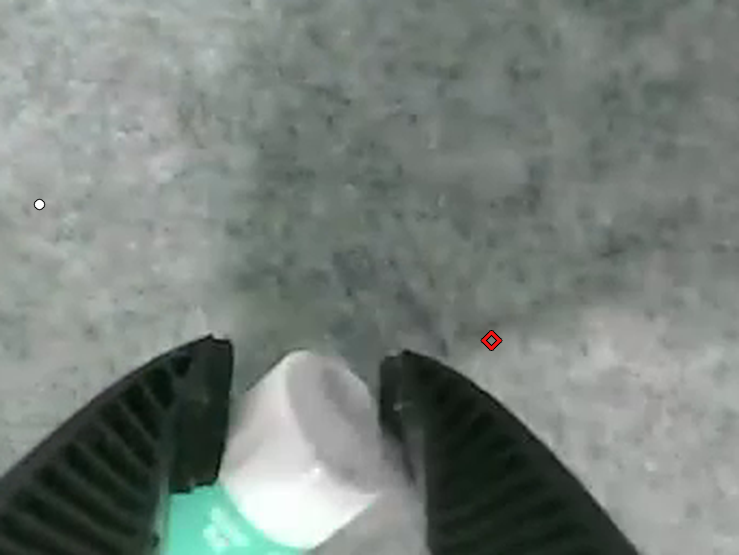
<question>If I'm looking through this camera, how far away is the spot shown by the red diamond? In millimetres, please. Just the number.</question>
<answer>133</answer>
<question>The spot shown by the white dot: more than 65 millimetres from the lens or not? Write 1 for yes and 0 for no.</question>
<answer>1</answer>
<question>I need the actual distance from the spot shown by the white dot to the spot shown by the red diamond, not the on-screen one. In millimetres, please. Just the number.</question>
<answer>66</answer>
